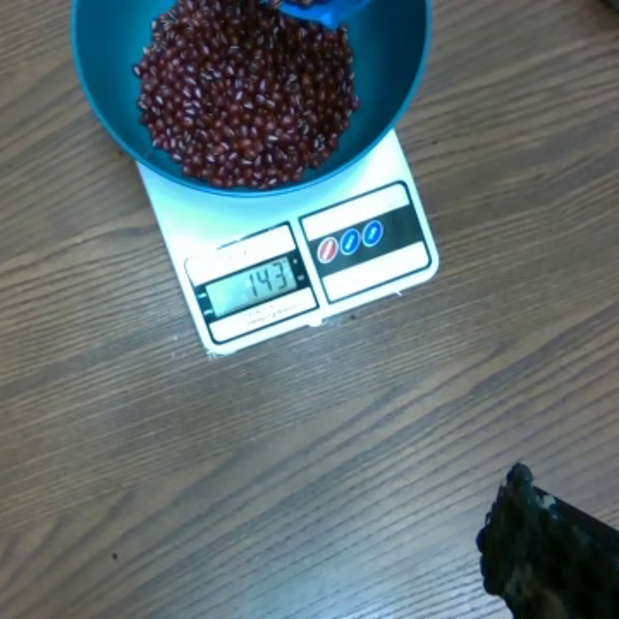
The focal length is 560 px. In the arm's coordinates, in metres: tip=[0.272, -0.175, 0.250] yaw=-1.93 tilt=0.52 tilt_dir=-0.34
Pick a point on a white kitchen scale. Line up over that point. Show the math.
White kitchen scale: pixel (360, 241)
Spot straight below the gripper: (236, 392)
Offset right in the picture: about 0.074 m
Offset up in the picture: about 0.092 m
Picture right, in the arm's axes = (cos(yaw), sin(yaw)) = (cos(-1.93), sin(-1.93)) = (-0.352, -0.936)
Picture up, in the arm's axes = (-sin(yaw), cos(yaw)) = (0.936, -0.352)
Move = offset right * picture right + offset up * picture up = 0.074 * (-0.352, -0.936) + 0.092 * (0.936, -0.352) = (0.060, -0.102) m
Target = tip + move = (0.272, -0.175) + (0.060, -0.102) = (0.332, -0.277) m
Distance to move = sqrt(0.060^2 + (-0.102)^2) = 0.118 m
Lined up before moving (within 0.02 m)? 0.118 >= 0.02, so no
